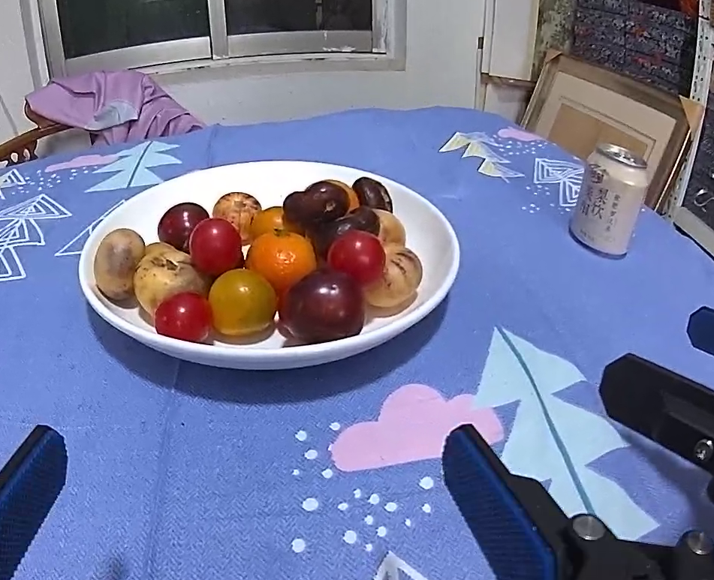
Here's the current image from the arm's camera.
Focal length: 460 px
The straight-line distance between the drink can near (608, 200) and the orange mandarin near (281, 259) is 29.3 centimetres.
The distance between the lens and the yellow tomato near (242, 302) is 23.7 centimetres.
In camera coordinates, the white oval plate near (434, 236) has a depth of 33.1 centimetres.
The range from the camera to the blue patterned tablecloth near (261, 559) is 16.3 centimetres.
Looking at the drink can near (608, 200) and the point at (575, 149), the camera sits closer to the drink can near (608, 200).
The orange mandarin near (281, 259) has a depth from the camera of 26.6 centimetres.
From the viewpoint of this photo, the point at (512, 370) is 26.4 centimetres away.
